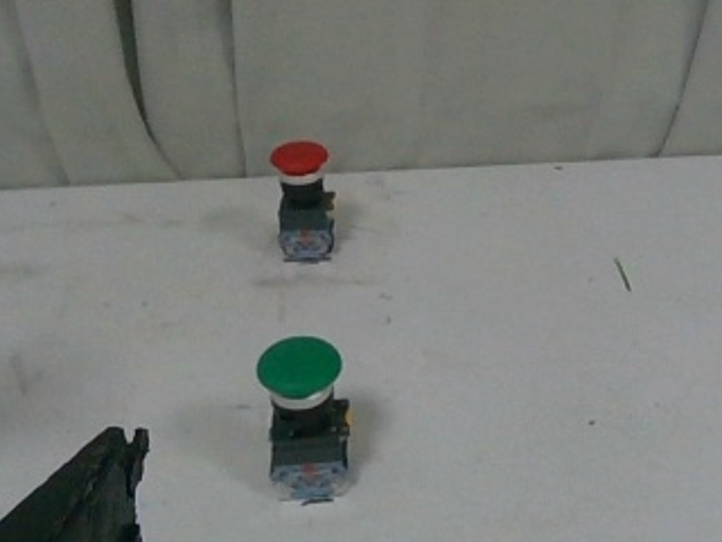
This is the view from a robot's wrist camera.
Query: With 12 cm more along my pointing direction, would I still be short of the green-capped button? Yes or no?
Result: Yes
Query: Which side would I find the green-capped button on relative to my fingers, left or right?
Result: left
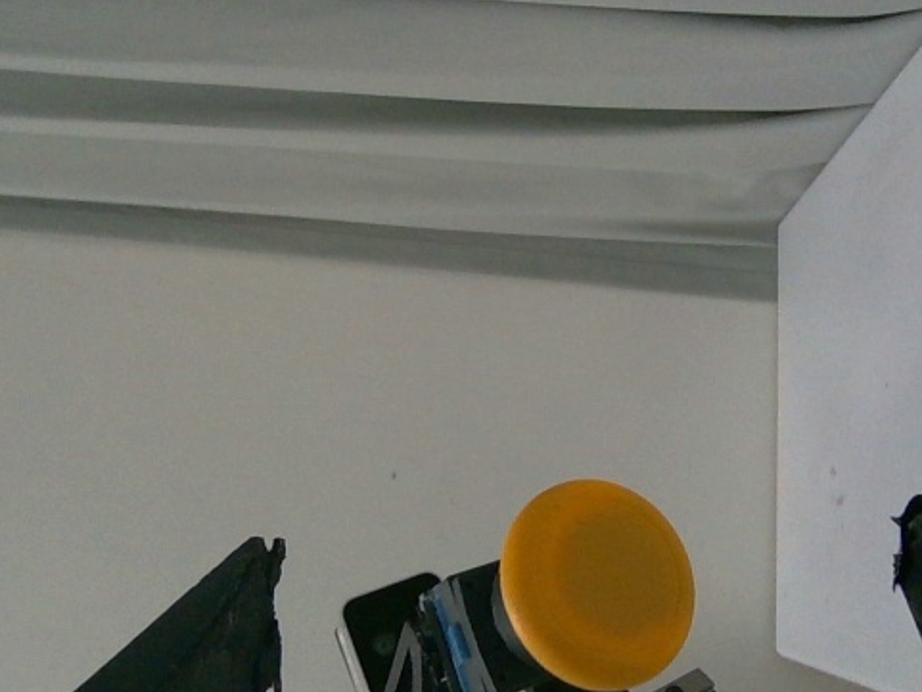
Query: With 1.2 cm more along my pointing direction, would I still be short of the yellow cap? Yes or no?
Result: Yes
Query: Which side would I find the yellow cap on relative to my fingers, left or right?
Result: right
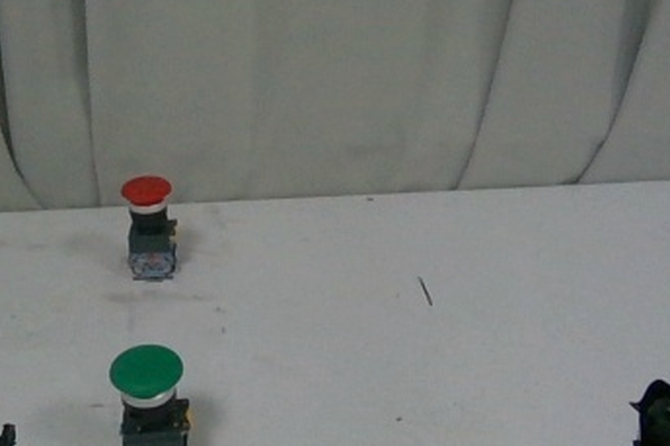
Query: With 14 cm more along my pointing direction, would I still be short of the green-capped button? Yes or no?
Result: Yes
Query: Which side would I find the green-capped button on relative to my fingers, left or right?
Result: left
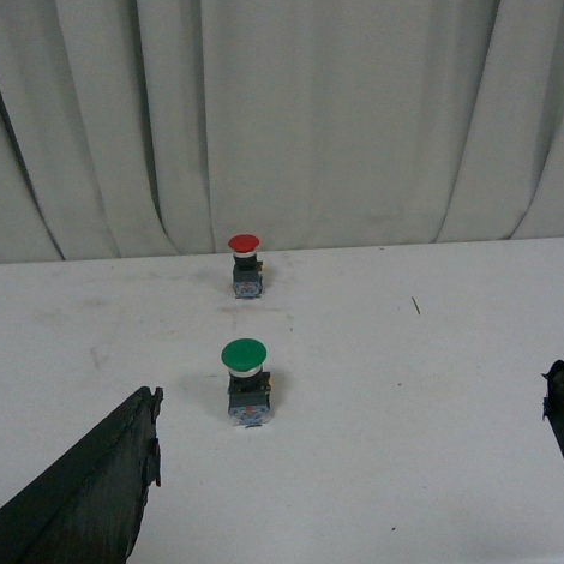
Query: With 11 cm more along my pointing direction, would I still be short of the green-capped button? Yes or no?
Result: Yes
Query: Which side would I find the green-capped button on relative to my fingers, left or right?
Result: left
